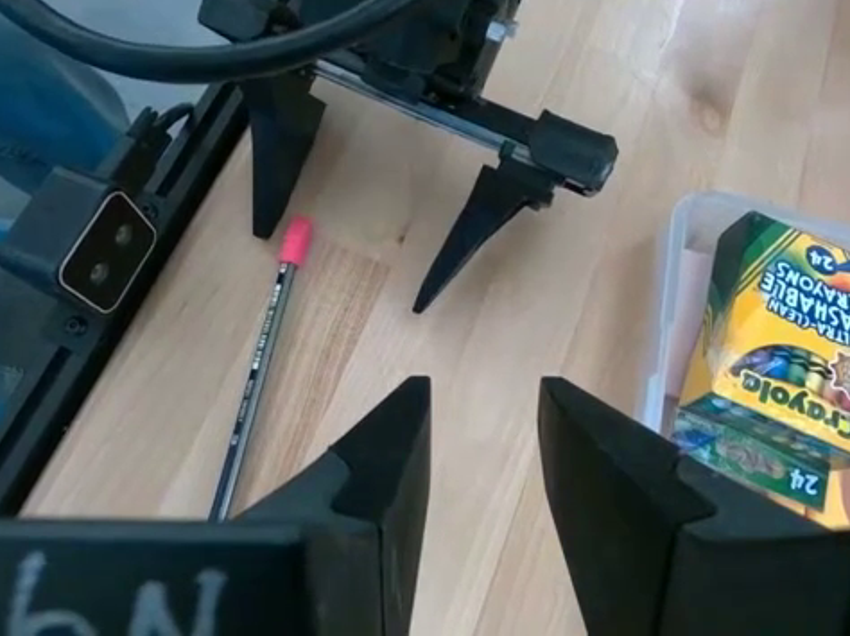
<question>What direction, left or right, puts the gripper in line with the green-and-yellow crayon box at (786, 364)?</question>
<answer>right</answer>
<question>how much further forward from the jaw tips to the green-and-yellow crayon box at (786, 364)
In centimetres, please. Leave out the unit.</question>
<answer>12.5</answer>
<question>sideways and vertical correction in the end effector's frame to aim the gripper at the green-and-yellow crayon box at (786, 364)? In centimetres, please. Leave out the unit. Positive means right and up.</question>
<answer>(14.0, -5.0)</answer>
